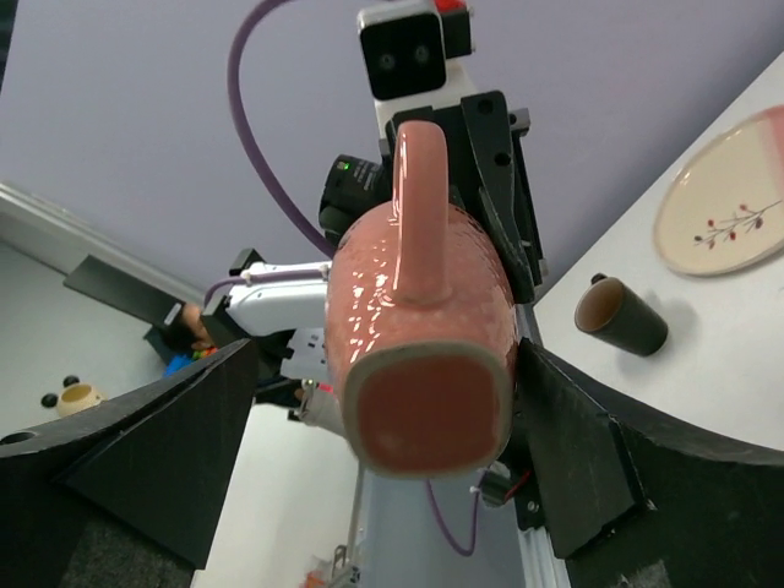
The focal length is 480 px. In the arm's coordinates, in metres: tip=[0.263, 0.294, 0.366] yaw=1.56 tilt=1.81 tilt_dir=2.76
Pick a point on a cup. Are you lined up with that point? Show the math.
Cup: pixel (614, 315)
Spot straight below the gripper: right of the picture
Gap right in the picture ≈ -0.005 m
Gap up in the picture ≈ 0.313 m
Picture right, in the arm's axes = (cos(yaw), sin(yaw)) = (cos(1.56), sin(1.56)) = (0.011, 1.000)
Picture up, in the arm's axes = (-sin(yaw), cos(yaw)) = (-1.000, 0.011)
Move = gap right × picture right + gap up × picture up = -0.005 × (0.011, 1.000) + 0.313 × (-1.000, 0.011) = (-0.313, -0.002) m
Target = tip + move = (0.263, 0.294) + (-0.313, -0.002) = (-0.050, 0.292) m
Distance to move = √((-0.313)² + (-0.002)²) = 0.313 m
Lined up (within 0.02 m)? 0.313 ≥ 0.02, so no
